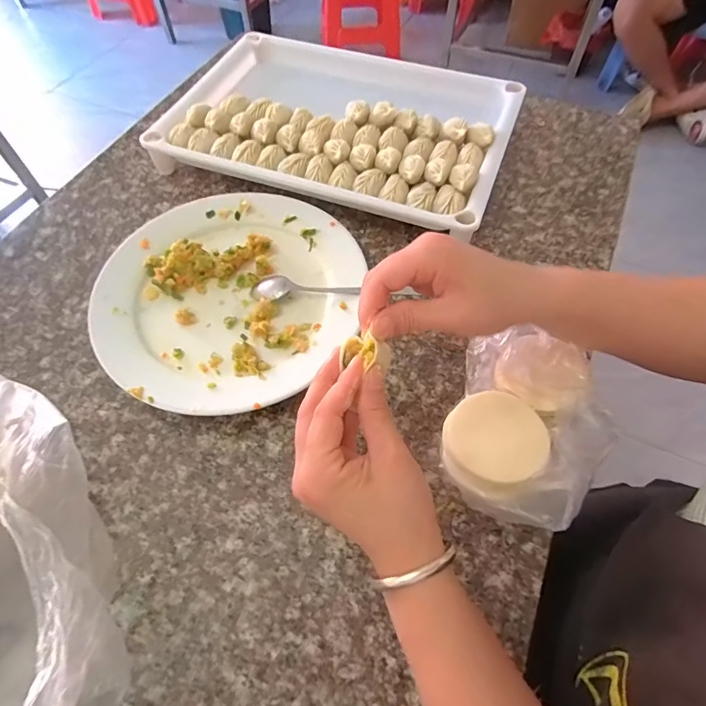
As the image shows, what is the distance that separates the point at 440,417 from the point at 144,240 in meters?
0.33

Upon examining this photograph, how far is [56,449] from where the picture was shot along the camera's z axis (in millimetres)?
238

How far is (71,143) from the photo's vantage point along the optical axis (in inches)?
70.08

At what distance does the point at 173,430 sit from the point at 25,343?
17.5cm

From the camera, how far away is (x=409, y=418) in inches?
14.71

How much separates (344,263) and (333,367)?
0.18 meters

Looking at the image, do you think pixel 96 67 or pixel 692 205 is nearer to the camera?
pixel 692 205

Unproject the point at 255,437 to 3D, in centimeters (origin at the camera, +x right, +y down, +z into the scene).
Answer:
(-8.0, 6.9, 36.8)

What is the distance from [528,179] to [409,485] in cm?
42.5

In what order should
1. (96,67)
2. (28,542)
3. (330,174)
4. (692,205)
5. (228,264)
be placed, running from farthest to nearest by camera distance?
(96,67)
(692,205)
(330,174)
(228,264)
(28,542)

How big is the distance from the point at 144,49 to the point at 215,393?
244.9cm

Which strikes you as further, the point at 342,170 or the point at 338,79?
the point at 338,79

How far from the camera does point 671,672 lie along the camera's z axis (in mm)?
228

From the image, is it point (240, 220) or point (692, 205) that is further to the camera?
point (692, 205)

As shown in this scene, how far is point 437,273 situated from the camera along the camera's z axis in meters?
0.27

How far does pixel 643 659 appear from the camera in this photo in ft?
0.82

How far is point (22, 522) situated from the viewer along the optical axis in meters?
0.20

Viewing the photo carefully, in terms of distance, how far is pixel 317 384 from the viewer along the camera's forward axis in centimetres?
27.6

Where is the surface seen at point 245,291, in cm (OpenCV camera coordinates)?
(-10.1, -5.8, 42.5)

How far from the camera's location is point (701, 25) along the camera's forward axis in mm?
1553

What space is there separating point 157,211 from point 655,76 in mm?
1993

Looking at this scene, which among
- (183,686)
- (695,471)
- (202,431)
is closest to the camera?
(183,686)

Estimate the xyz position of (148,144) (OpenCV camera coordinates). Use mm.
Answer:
(-226, -230, 498)
